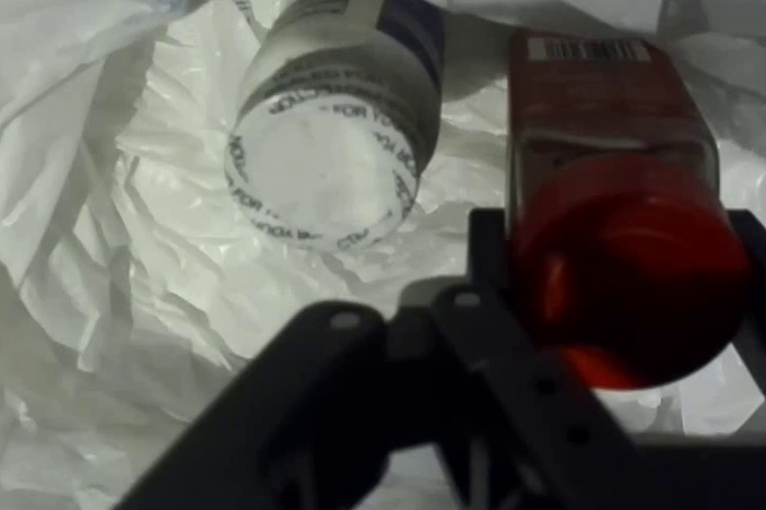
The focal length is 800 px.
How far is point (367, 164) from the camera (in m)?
0.163
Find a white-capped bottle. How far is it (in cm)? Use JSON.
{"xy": [327, 144], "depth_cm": 16.1}
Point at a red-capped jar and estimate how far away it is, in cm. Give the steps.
Location: (617, 188)
Edges: (507, 210), (723, 210)
Size in pixels = 723 − 507 = 216 px
Physical size ≈ 4.0 cm
Distance = focal length × physical size ÷ size in pixels = 800 × 4.0 ÷ 216 = 14.8 cm
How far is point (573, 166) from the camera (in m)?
0.155
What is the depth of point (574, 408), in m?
0.093
